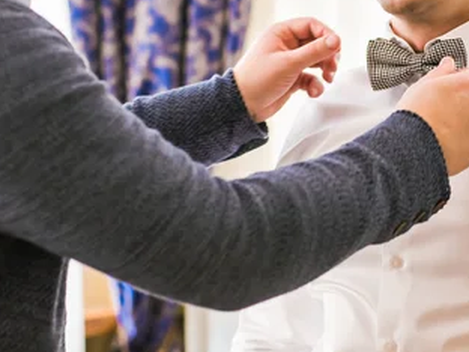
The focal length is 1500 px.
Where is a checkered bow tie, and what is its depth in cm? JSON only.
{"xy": [408, 60], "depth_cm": 183.1}
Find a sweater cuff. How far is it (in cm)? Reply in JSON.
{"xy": [412, 169], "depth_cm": 130.3}
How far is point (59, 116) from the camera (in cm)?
119.2
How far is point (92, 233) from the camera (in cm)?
120.9
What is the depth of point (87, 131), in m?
1.20
